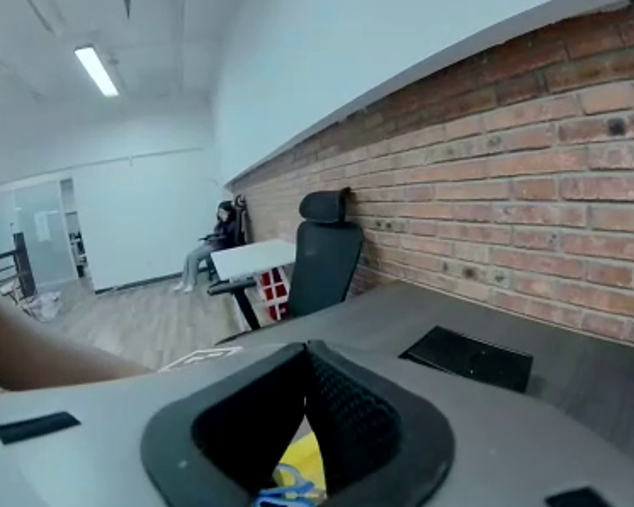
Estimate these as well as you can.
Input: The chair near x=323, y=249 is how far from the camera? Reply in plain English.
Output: Approximately 1.14 meters.
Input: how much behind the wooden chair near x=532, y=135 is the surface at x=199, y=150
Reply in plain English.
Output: I can't tell, because I don't see any wooden chair.
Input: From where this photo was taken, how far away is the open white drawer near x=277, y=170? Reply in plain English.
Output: This photo doesn't show any open white drawer.
